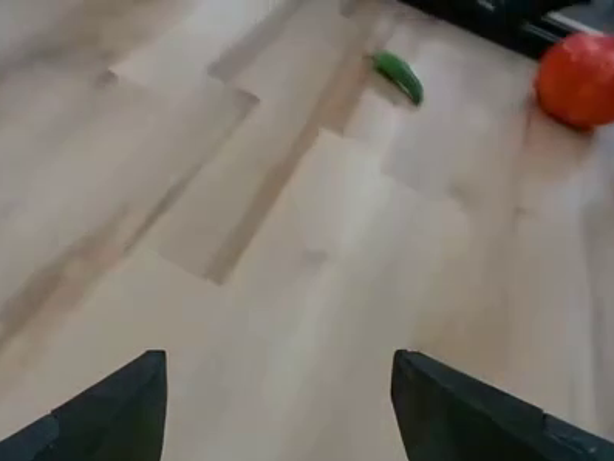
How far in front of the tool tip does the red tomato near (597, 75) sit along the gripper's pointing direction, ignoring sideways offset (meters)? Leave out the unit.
0.310
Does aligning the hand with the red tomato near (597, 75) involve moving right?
yes
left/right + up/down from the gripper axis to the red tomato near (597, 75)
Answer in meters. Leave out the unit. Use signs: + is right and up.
0.262, 0.076
